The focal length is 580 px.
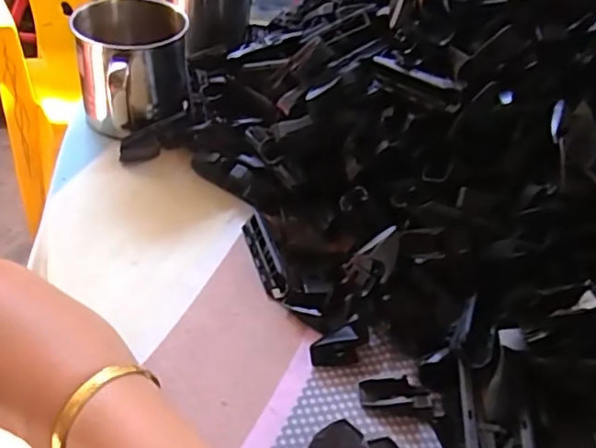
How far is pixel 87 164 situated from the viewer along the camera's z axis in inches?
17.90

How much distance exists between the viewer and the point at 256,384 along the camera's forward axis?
13.32 inches

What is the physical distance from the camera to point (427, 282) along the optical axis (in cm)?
36.4

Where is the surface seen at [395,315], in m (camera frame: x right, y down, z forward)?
(0.059, 0.055, 0.367)

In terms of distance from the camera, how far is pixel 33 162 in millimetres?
1236

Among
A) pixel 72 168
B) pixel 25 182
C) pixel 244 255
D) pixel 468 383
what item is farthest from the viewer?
pixel 25 182

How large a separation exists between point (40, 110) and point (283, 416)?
1.041m

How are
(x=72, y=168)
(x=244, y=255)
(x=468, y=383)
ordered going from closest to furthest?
(x=468, y=383)
(x=244, y=255)
(x=72, y=168)

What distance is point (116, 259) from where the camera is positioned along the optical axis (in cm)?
39.0

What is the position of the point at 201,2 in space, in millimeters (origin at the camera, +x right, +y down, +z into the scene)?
(-92, -210, 544)

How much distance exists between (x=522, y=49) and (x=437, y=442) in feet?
0.802

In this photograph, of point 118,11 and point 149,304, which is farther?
point 118,11

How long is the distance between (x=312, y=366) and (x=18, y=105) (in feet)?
3.391

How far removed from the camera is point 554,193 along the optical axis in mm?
356

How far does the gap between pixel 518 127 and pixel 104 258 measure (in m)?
0.283

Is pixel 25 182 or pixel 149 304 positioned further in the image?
pixel 25 182

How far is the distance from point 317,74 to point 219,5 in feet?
0.607

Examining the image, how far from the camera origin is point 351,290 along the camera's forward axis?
0.366 m

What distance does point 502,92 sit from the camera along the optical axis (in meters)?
0.380

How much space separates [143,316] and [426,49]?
0.258 meters

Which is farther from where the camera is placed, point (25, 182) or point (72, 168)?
point (25, 182)

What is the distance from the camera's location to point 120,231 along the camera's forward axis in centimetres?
40.7

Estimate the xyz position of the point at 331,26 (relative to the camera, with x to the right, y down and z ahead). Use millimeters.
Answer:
(27, -166, 493)
